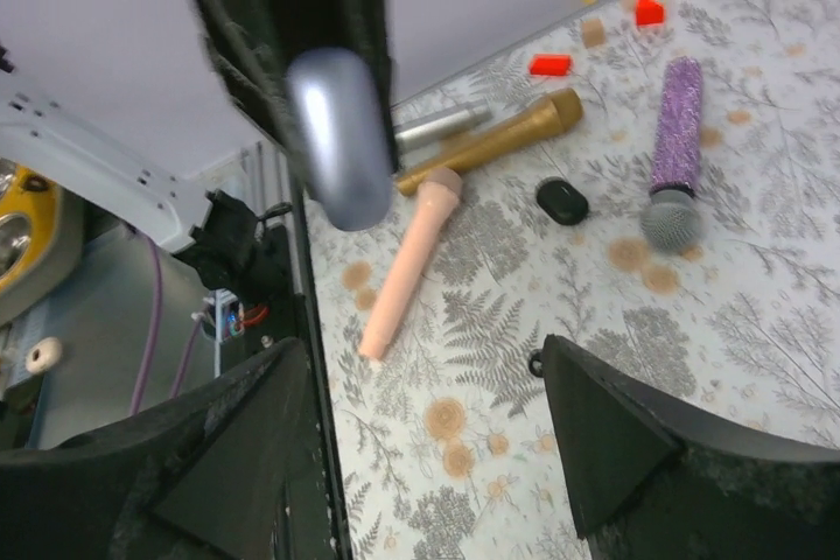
gripper approach distance the small black case seen at (560,198) ... 32.4 cm
the purple glitter microphone seen at (670,218) left or right of hand ... right
the small black case seen at (560,198) lateral position vs fingertips ... 14.0 cm right
